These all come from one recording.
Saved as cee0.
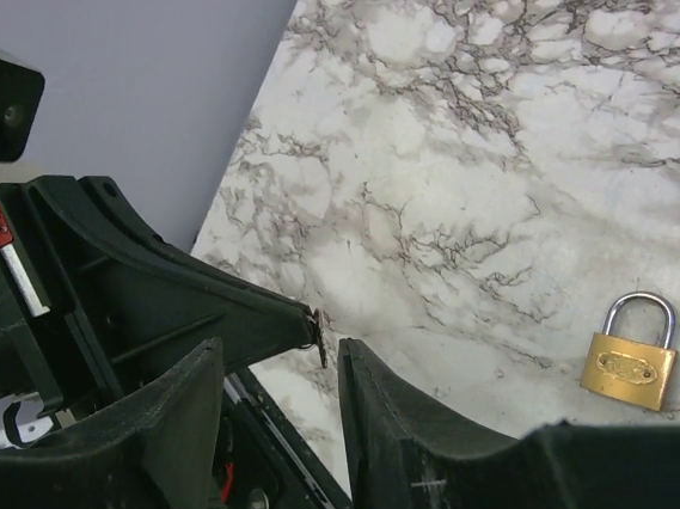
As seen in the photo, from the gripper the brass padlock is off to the right.
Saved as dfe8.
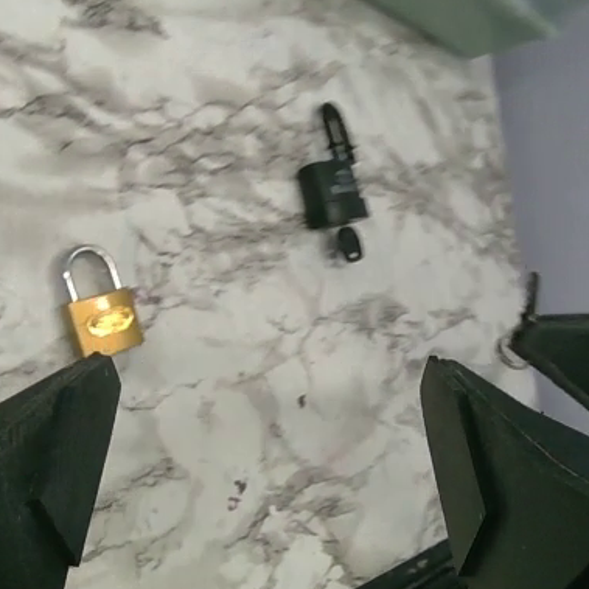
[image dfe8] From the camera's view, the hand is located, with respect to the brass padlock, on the right.
